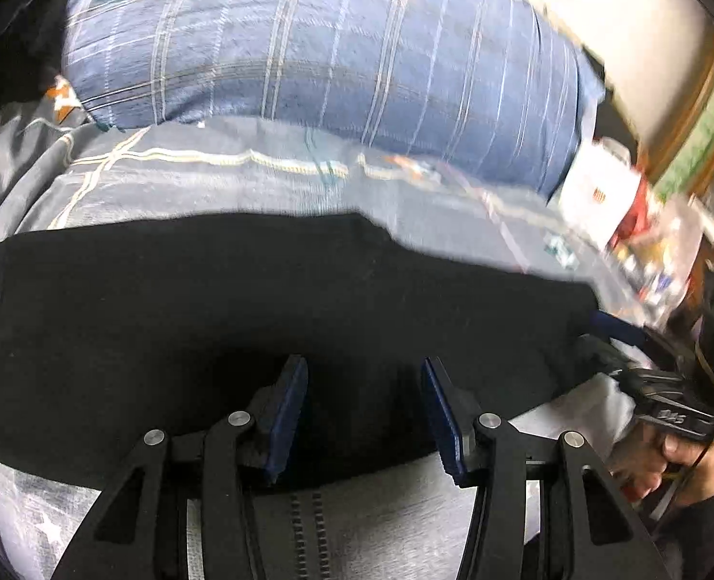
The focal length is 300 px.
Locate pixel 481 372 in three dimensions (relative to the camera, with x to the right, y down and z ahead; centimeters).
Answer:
(7.6, 5.1, 16.6)

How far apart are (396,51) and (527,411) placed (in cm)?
45.3

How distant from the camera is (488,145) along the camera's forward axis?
1.497ft

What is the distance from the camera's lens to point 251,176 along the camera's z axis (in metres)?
0.217

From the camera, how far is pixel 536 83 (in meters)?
0.405

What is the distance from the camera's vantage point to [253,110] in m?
0.318

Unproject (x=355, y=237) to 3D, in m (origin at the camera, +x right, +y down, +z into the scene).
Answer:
(-0.001, -0.033, 0.184)

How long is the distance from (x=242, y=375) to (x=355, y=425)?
0.054 metres

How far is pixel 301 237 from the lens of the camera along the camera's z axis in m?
0.171

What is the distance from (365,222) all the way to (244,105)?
26.7 cm

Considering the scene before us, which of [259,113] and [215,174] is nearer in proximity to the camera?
[215,174]

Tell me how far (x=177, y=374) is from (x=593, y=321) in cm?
31.0

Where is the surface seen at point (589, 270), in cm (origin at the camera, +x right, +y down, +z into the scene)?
(37.8, -3.4, 37.5)

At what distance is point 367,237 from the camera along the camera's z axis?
187 mm

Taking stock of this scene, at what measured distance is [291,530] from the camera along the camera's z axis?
3.62 inches

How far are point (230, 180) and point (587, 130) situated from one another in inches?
31.69

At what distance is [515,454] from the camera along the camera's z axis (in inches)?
2.39

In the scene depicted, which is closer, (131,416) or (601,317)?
(131,416)

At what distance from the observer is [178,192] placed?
0.183 meters

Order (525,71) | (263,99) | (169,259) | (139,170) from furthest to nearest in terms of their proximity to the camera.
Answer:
(525,71), (263,99), (139,170), (169,259)

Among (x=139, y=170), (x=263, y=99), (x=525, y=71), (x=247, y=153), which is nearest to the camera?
(x=139, y=170)

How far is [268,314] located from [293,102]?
322 millimetres

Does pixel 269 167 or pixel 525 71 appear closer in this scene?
pixel 269 167
